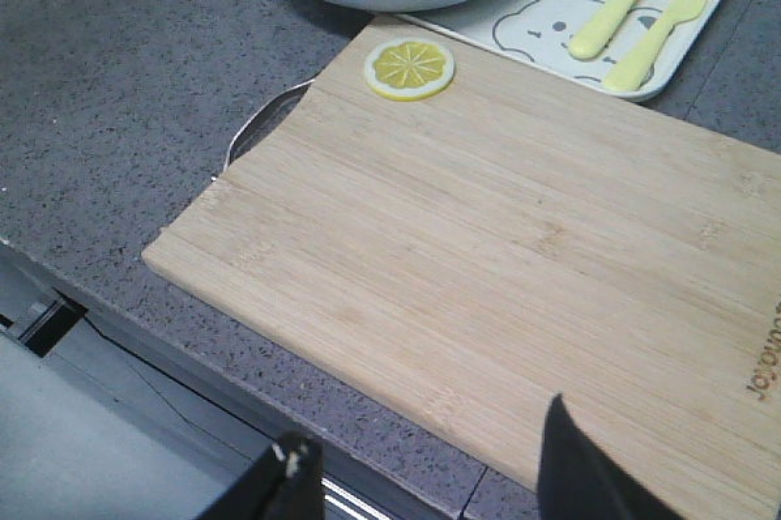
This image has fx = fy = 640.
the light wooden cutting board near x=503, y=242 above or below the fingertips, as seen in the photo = Above
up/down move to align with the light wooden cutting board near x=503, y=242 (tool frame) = Down 2.2 cm
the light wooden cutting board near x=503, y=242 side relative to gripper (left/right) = Right
